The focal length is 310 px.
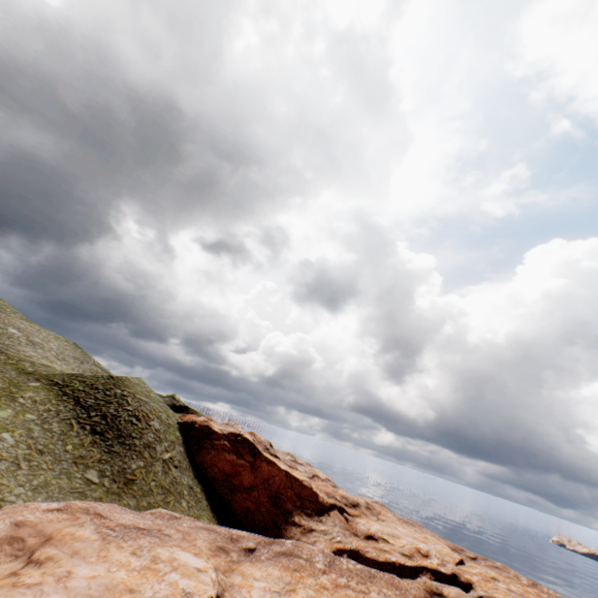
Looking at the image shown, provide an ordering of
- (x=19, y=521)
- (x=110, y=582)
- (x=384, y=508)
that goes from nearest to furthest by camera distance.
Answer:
(x=110, y=582), (x=19, y=521), (x=384, y=508)

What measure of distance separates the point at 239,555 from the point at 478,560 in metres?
52.3

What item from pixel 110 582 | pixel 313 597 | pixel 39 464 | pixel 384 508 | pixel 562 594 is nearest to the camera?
pixel 110 582

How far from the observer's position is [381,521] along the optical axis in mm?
51080

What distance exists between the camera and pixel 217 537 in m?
26.5

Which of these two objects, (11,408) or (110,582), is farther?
(11,408)

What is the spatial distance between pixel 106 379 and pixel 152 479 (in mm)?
15862

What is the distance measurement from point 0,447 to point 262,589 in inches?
916

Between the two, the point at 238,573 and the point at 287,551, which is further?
the point at 287,551

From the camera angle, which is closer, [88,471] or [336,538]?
[88,471]

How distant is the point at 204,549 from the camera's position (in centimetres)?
2403

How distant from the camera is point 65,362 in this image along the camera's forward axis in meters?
58.9

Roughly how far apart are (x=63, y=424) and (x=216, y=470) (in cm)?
1897

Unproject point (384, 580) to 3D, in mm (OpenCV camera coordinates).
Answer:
(7485, 24791, 27406)

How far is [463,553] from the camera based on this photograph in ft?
182

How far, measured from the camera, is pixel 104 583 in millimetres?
16906

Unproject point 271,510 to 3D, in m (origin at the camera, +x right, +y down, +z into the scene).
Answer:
(-3.45, 26.73, 39.18)

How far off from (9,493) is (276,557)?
20769mm

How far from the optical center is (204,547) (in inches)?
961

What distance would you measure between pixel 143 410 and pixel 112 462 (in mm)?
8793

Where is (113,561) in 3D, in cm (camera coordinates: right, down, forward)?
(-1132, 1608, 1892)

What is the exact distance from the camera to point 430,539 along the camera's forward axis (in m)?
51.3

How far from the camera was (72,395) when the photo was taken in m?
35.9
